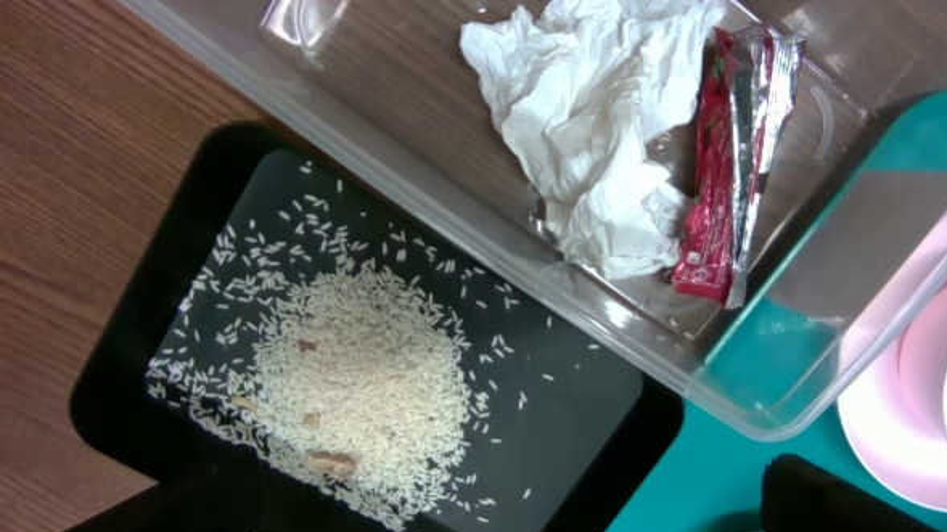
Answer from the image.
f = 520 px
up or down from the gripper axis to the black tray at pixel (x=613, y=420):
down
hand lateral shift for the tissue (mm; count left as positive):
-34
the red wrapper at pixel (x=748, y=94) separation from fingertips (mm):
208
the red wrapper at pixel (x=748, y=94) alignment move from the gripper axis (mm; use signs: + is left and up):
-102, 49
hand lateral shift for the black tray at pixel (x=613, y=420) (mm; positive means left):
-57
